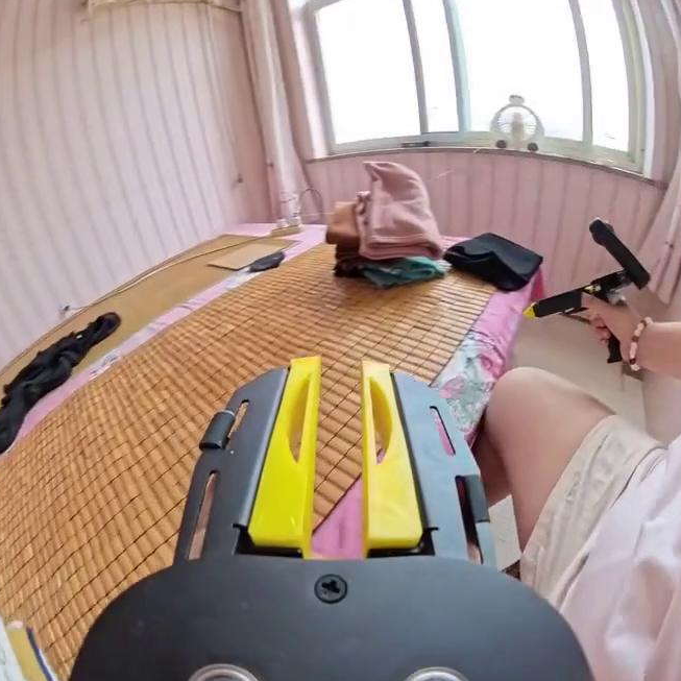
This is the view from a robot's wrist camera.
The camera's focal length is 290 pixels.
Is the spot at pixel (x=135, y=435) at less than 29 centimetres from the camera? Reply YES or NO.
NO
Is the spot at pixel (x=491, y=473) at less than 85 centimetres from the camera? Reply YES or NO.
YES
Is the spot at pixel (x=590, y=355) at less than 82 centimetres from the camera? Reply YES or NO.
NO
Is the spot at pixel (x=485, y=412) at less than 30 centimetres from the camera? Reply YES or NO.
NO
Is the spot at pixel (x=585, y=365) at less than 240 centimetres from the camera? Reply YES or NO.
YES
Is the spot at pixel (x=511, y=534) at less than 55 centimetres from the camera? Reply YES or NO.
NO
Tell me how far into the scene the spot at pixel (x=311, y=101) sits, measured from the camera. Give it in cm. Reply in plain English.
That's 194.7 centimetres.
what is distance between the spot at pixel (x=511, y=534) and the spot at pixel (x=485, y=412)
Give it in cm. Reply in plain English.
About 60.3 centimetres.
